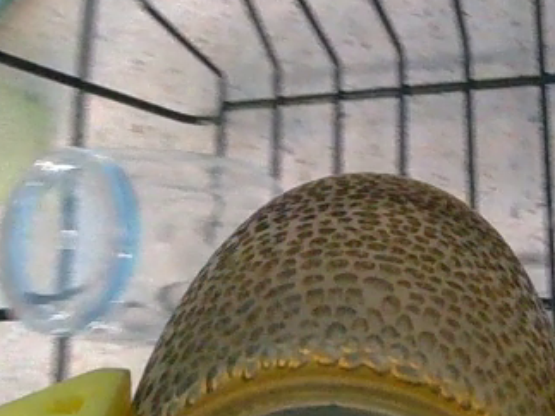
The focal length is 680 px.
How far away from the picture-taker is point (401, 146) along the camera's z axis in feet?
0.884

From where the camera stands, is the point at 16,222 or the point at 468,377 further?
the point at 16,222

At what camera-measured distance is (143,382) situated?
84 millimetres

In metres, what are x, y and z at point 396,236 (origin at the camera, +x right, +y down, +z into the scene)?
(0.015, 0.004, 0.085)

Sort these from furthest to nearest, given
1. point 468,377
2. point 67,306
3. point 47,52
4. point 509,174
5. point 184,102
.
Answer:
point 47,52 > point 184,102 > point 509,174 > point 67,306 > point 468,377

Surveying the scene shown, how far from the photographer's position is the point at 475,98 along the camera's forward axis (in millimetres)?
259

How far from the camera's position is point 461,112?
0.857 feet

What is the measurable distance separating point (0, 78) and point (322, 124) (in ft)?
0.601

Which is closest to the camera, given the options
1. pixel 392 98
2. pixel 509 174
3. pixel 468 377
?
pixel 468 377

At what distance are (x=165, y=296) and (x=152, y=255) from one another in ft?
0.052

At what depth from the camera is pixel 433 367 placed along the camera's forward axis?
6.9cm

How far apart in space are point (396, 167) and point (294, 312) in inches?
7.95

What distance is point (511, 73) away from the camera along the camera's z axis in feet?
0.836

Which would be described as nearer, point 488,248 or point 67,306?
point 488,248

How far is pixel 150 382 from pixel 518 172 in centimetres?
20.2

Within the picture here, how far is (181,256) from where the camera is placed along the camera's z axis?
8.16 inches

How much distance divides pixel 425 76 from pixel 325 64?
0.045 m

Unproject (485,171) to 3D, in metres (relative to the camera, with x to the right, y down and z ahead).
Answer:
(0.081, -0.014, 0.255)

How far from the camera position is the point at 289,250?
0.085 metres

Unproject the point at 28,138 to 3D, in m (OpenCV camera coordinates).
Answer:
(-0.119, -0.034, 0.334)

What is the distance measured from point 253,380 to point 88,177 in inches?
5.64

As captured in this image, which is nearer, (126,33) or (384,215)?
(384,215)

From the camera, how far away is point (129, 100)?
27.5 centimetres
